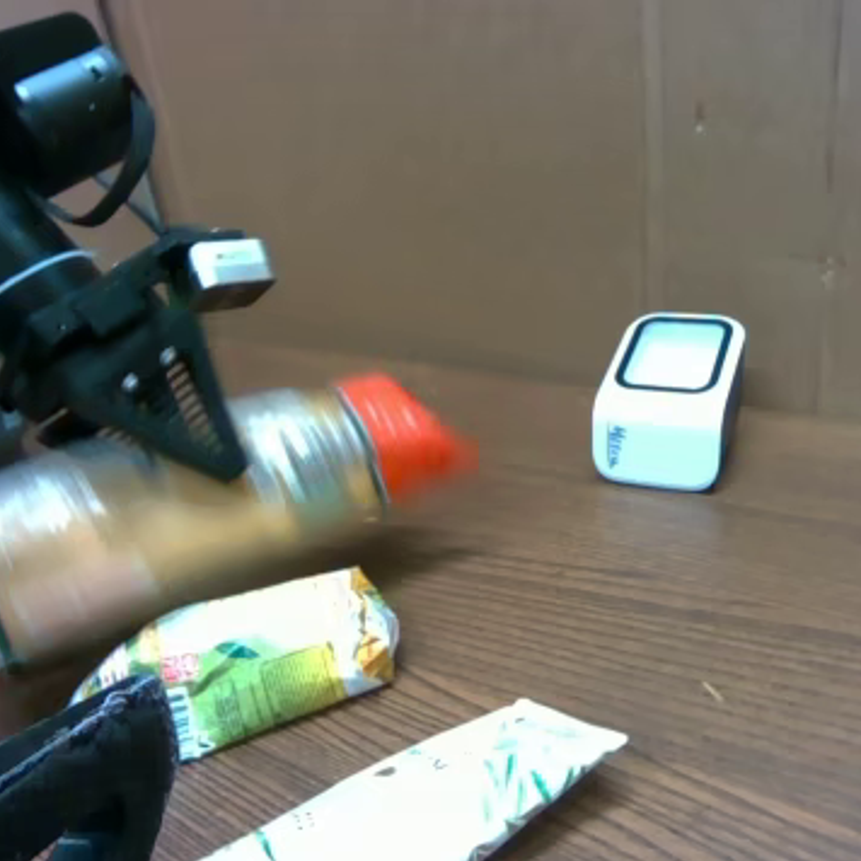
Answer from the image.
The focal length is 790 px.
Question: Ranked by vertical place in the image, with rank 1 nearest the top edge, which of the packet at <274, 651> or the white barcode scanner at <666, 402> has the lower-numbered rank?
Answer: The white barcode scanner

Question: Suppose a radar at the camera lens pinged once. Would the echo off the white barcode scanner at <666, 402> arrive before the echo off the packet at <274, 651>?
Answer: No

Question: Say someone nudges the packet at <274, 651> straight toward the middle of the picture. Would it slide right or left?
Answer: Right

Question: After trading the spots of the packet at <274, 651> and the white barcode scanner at <666, 402>, which way would the packet at <274, 651> have moved in the picture, right or left?
Answer: Right

Question: Which side of the image, left or right, is farther from the white barcode scanner at <666, 402>?
Answer: Left

Question: Suppose you list the objects from nearest to farthest relative to the camera. Is the packet at <274, 651> listed earlier than the white barcode scanner at <666, 402>?
Answer: Yes

